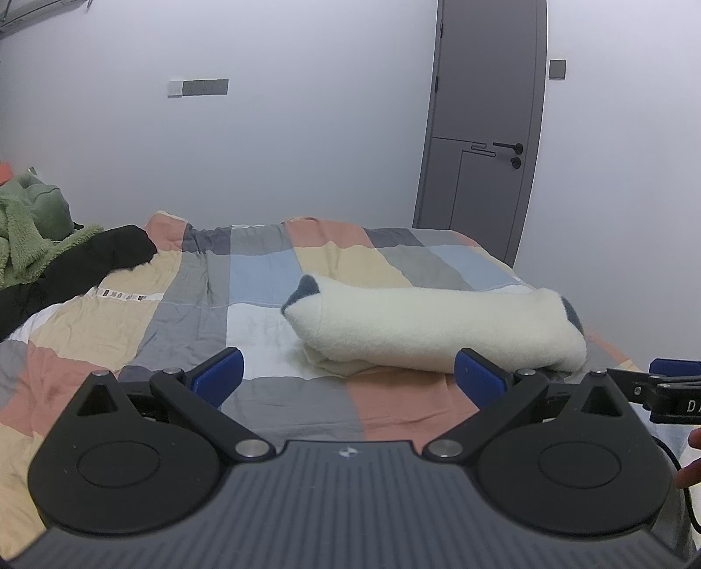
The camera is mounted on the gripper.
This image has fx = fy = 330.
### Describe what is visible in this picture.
A dark gripper with two blue-padded jaws faces a bed with a multicoloured patchwork cover, on which lie a folded cream fleecy item and some dark and green fabrics, with pale walls and a grey door behind.

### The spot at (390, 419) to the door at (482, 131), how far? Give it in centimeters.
149.5 cm

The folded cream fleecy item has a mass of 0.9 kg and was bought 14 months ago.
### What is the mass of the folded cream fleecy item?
0.9 kg

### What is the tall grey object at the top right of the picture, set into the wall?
It is a door with a black handle.

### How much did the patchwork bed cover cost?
The photo doesn't show its price, so I can't tell.

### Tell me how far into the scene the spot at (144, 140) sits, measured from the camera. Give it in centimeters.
141.8 cm

